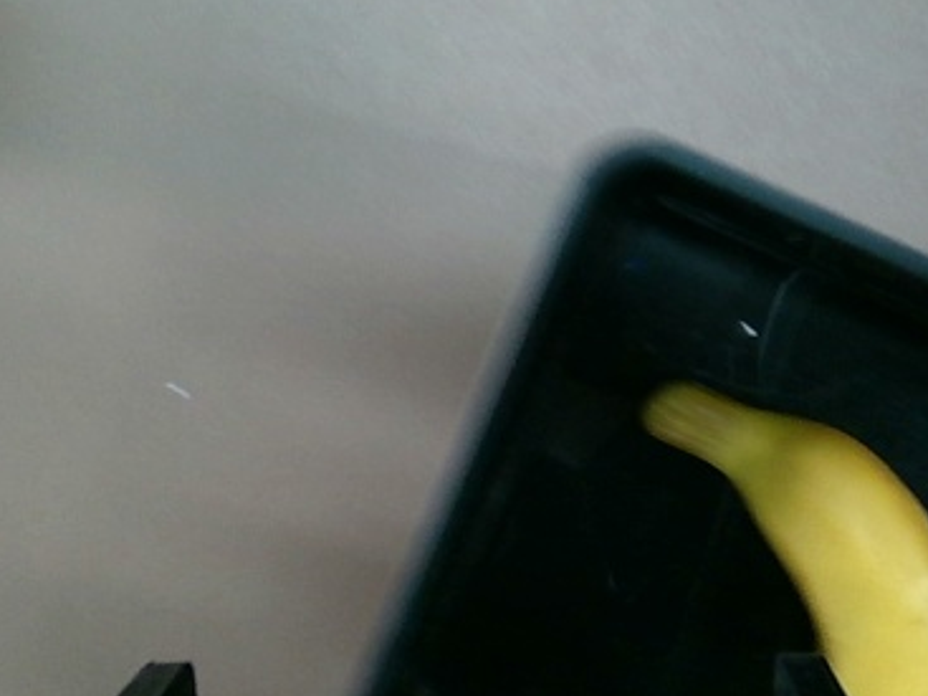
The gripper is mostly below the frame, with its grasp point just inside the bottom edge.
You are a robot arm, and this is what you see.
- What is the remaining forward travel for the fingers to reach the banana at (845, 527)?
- 84mm
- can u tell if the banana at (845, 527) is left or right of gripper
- Right
